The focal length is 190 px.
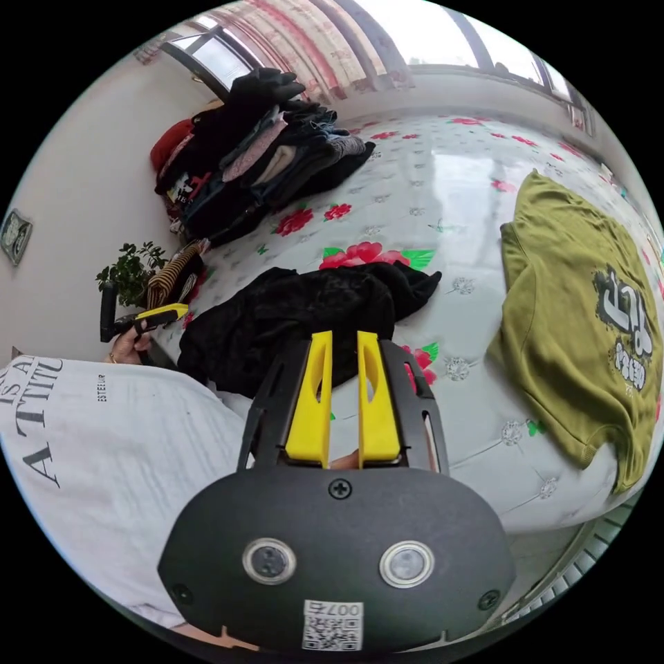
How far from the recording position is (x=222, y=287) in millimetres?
618

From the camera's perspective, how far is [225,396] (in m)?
0.41

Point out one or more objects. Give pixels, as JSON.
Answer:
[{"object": "olive T-shirt", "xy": [581, 311]}]

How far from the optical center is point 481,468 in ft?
0.58

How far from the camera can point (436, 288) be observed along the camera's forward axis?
0.30 m

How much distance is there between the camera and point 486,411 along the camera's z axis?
20.5 centimetres

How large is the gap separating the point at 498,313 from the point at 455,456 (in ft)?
0.74

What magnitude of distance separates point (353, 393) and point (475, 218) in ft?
1.49

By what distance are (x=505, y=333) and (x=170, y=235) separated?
1908 millimetres

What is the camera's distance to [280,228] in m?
0.61

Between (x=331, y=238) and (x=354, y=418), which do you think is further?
(x=331, y=238)

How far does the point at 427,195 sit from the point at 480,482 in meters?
0.61

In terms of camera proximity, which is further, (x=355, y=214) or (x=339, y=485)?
(x=355, y=214)

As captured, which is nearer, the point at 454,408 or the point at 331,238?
the point at 454,408

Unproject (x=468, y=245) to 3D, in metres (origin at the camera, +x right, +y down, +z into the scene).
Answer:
(0.269, -0.179, 0.302)

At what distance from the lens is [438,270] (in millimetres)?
311

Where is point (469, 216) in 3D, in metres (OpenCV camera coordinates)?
(0.311, -0.272, 0.324)

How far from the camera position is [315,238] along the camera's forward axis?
1.631 ft
